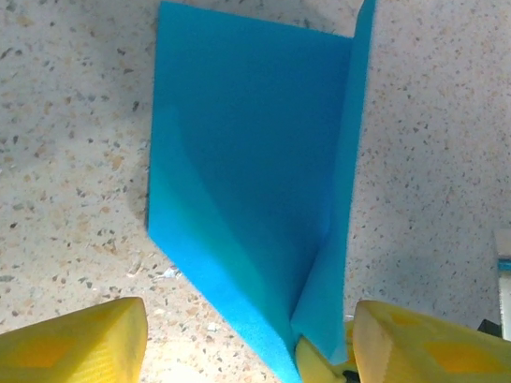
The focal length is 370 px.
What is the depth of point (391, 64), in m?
0.212
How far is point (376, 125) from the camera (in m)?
0.210
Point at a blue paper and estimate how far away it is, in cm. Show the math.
Pixel: (249, 143)
Edges: (237, 331), (264, 22)
Size in pixels = √((264 - 237)² + (331 - 22)²) = 310 px
Real size ≈ 15.0 cm
Depth = focal length · real size / size in pixels = 370 · 15.0 / 310 = 17.9 cm
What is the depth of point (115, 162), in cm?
14.9
